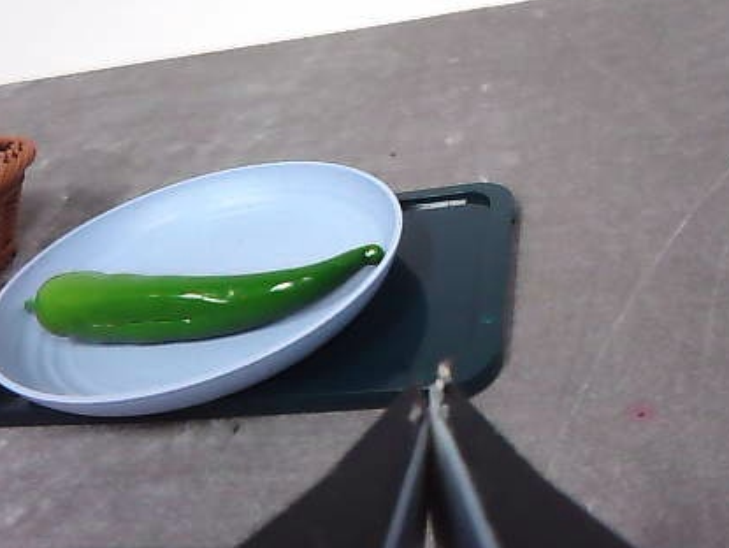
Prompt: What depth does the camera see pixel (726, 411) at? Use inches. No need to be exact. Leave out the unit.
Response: 11

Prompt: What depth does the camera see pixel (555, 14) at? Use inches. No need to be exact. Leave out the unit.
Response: 26

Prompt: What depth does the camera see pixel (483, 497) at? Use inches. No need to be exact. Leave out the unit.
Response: 4

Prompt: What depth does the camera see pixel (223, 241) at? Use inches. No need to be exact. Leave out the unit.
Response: 18

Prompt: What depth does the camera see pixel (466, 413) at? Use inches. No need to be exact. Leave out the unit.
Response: 5

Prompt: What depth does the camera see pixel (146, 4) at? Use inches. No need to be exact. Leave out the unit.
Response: 31

